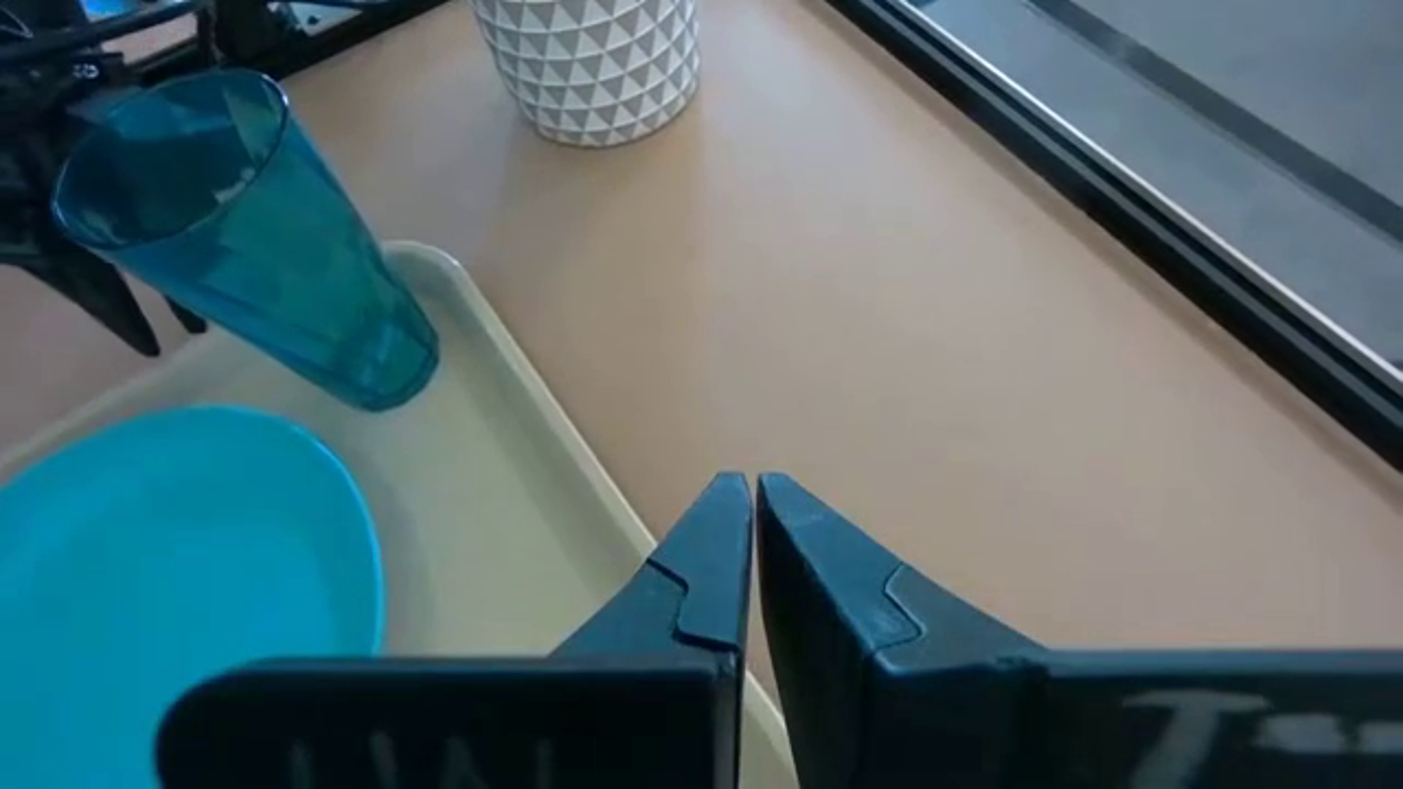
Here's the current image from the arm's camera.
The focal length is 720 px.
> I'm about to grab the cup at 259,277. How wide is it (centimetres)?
About 7.8 cm across.
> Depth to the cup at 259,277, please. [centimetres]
Estimated at 27.7 cm.
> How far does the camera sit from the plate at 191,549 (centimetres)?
36.4 cm.
